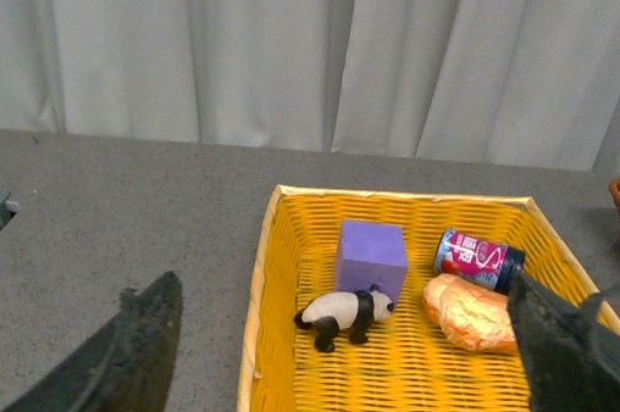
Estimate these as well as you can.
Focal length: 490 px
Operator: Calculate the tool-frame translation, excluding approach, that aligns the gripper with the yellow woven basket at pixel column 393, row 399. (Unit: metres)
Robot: You'd move 0.069 m right and 0.266 m down.
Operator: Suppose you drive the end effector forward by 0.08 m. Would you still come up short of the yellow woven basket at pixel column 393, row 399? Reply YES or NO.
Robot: YES
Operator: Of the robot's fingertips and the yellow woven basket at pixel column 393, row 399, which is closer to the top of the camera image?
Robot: The robot's fingertips are closer to the top edge than the yellow woven basket at pixel column 393, row 399.
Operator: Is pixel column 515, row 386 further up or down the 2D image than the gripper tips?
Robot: In the 2D image, pixel column 515, row 386 appears further down.
